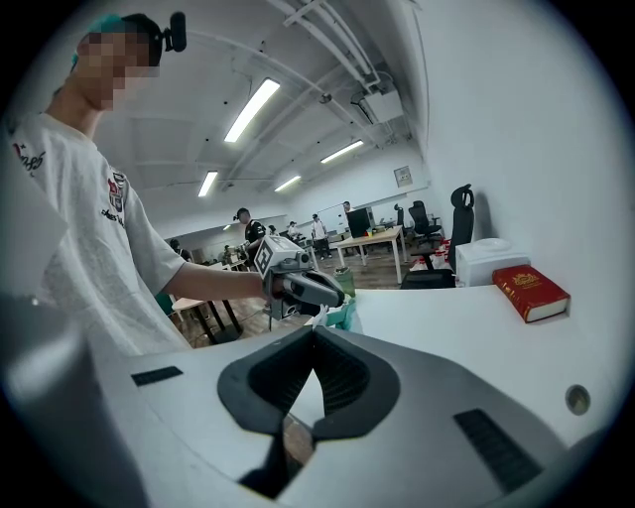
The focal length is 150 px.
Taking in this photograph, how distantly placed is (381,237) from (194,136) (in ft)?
13.463

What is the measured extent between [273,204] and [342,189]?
9.561 feet

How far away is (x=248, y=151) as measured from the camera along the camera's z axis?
322.4 centimetres

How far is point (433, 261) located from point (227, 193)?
603.5 centimetres

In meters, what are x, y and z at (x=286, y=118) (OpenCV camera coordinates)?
(-0.601, -2.817, 2.509)

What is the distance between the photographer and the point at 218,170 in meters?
3.659

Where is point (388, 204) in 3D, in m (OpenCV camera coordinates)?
(2.406, -1.554, 4.500)

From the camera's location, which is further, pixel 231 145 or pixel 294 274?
pixel 231 145

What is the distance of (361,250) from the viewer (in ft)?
11.036

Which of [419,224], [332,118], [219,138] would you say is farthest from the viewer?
[419,224]

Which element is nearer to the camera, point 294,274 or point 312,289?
point 312,289

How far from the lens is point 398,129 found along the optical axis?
3086 millimetres

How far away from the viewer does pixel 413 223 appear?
4.190 m

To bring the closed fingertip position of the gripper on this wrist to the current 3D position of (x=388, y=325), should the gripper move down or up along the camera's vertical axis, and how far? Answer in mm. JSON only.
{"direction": "down", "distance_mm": 192}

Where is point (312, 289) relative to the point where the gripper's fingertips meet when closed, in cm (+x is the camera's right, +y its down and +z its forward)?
(0.2, 0.5, 12.4)

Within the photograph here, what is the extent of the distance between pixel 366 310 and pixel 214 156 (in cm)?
455.4

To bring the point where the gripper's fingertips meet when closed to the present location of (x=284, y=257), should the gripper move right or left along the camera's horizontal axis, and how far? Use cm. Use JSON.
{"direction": "left", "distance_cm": 5.2}

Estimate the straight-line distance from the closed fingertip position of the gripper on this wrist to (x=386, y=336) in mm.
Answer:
422

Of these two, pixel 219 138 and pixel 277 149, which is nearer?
pixel 219 138

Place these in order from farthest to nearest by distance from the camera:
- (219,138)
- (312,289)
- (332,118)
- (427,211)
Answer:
(427,211)
(332,118)
(219,138)
(312,289)

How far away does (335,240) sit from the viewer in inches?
201.73

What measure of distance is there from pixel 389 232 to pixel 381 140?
3411 millimetres

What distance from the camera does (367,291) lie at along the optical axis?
713mm

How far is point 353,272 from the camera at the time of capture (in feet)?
10.597

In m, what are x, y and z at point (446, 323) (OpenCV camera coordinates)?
(0.398, 0.216, 0.340)

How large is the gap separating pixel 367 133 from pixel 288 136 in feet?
6.453

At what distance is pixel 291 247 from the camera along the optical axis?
0.307 m
